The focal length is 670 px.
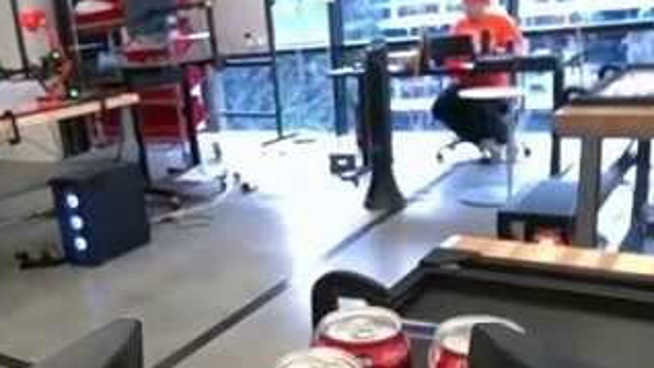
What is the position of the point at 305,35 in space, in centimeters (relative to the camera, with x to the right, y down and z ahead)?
(-17.6, -107.9, 500.9)

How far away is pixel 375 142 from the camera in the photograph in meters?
3.667

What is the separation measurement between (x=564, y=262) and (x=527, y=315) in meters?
0.148

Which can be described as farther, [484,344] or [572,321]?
[572,321]

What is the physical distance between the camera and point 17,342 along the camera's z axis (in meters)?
2.473

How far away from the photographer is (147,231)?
11.537 feet

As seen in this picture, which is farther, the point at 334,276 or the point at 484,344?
the point at 334,276

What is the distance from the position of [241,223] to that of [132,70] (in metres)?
1.270

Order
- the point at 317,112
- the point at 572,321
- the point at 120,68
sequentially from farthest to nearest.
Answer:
the point at 317,112 > the point at 120,68 > the point at 572,321

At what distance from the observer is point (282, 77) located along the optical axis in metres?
5.115

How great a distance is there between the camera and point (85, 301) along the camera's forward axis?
2815mm

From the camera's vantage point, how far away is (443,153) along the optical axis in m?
4.158

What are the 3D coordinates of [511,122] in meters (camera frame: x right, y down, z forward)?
(0.961, -0.319, 3.708)

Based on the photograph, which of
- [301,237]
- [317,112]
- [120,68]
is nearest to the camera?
[301,237]

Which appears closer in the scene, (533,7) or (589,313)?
(589,313)

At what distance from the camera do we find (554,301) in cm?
75.6

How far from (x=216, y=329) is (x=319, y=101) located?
9.370 feet

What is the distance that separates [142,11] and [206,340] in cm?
267.5

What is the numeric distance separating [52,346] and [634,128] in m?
2.077

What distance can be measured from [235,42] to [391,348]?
15.854 ft

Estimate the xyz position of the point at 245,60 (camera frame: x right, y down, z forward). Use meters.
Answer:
(-0.632, -0.932, 5.125)

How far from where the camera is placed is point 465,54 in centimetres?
363.3

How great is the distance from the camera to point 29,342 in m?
2.464
